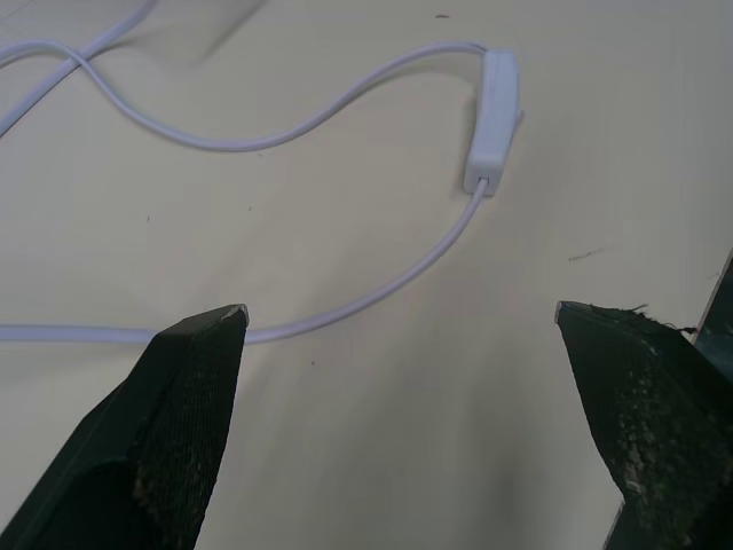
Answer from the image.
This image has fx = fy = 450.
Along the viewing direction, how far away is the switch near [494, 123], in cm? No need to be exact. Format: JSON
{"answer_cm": 18}
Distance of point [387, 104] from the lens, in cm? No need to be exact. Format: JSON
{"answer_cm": 22}
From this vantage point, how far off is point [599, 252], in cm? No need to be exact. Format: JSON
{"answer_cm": 17}
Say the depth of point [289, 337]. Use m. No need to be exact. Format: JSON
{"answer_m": 0.17}
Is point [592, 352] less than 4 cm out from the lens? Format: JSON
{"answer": false}
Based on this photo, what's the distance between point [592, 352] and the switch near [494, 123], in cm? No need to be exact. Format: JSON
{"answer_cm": 12}
